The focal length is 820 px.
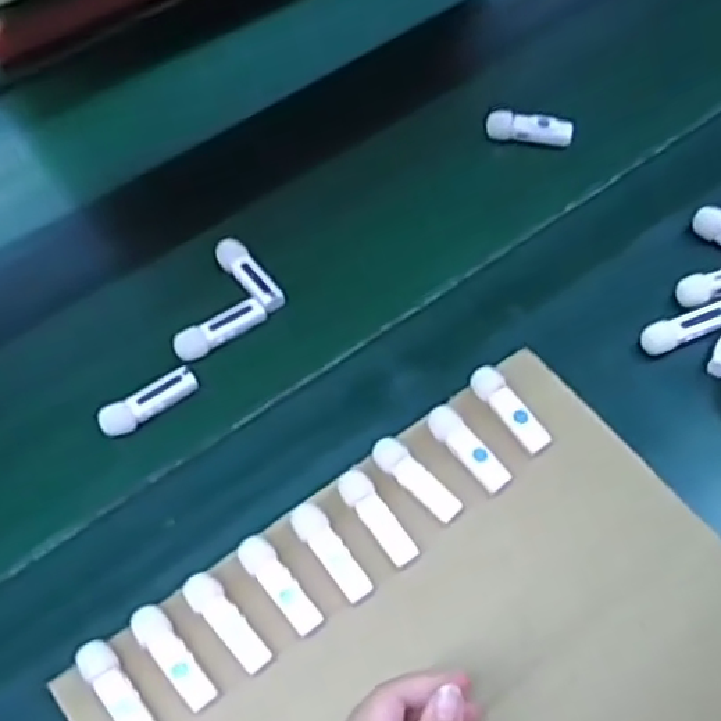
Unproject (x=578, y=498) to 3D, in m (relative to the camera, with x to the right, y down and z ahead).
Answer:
(0.130, 0.083, 0.477)

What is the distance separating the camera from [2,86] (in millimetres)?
766

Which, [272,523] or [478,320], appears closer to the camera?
[272,523]

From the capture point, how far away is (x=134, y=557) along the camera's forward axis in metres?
0.485

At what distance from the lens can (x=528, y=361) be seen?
0.532m

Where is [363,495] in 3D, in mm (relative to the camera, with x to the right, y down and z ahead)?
(2, 81, 483)

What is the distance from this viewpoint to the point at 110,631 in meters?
0.451

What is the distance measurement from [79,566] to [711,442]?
39.5 centimetres

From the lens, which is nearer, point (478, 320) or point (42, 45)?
point (478, 320)

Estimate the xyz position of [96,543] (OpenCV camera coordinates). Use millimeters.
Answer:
(-158, 112, 496)

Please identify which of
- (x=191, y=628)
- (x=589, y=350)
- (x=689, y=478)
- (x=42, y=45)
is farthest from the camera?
(x=42, y=45)

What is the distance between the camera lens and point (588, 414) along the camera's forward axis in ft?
1.691

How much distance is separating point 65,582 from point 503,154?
439 millimetres

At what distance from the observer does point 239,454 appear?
529 millimetres

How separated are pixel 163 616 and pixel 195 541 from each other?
1.97 inches

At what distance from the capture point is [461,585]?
45.7 cm

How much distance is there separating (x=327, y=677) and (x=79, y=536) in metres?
0.177

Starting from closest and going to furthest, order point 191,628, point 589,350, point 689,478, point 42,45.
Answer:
point 191,628
point 689,478
point 589,350
point 42,45

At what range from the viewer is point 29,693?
0.443m

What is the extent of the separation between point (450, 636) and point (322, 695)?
0.078m

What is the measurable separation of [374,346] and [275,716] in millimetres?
248

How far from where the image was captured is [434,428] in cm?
50.5
